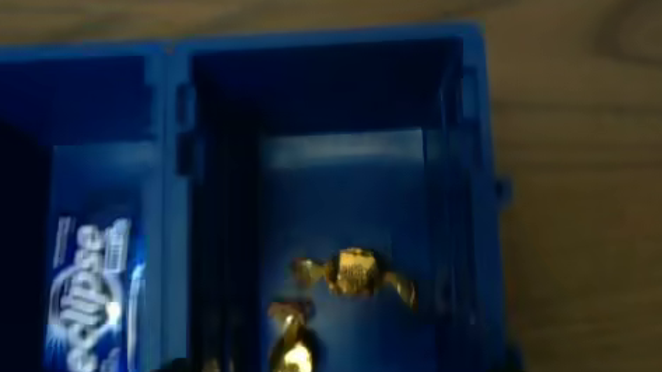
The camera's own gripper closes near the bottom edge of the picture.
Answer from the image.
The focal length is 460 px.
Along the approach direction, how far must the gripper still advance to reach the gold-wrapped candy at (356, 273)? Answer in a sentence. The forward offset of the gold-wrapped candy at (356, 273) from the gripper's fingertips along the approach axis is 0.094 meters.
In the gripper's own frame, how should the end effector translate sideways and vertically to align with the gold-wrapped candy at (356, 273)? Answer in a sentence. Aligning the claw with the gold-wrapped candy at (356, 273) in the end effector's frame takes 0.001 meters right and 0.041 meters down.
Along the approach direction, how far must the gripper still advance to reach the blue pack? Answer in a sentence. The forward offset of the blue pack from the gripper's fingertips along the approach axis is 0.078 meters.
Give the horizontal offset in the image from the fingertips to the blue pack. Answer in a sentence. Laterally, the blue pack lies away from the gripper tips by 0.104 meters left.
